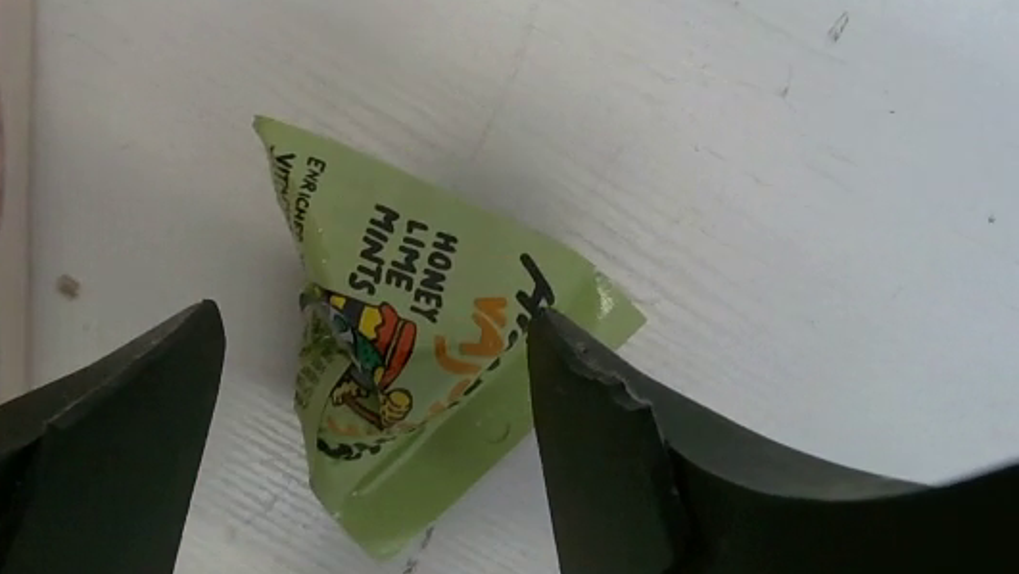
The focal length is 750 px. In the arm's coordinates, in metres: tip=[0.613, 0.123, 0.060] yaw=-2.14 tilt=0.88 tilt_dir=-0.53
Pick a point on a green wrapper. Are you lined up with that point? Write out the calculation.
Green wrapper: pixel (425, 294)
Where the gripper would land if lowered vertically: (374, 322)
Error right in the picture ≈ 0.010 m
Error up in the picture ≈ 0.005 m
Picture right, in the arm's axes = (cos(yaw), sin(yaw)) = (cos(-2.14), sin(-2.14)) = (-0.539, -0.842)
Picture up, in the arm's axes = (-sin(yaw), cos(yaw)) = (0.842, -0.539)
Move = error right * picture right + error up * picture up = 0.010 * (-0.539, -0.842) + 0.005 * (0.842, -0.539) = (-0.001, -0.011) m
Goal = tip + move = (0.613, 0.123) + (-0.001, -0.011) = (0.612, 0.112) m
Distance to move = sqrt((-0.001)^2 + (-0.011)^2) = 0.011 m
Lined up (within 0.02 m)? 0.011 < 0.02, so yes
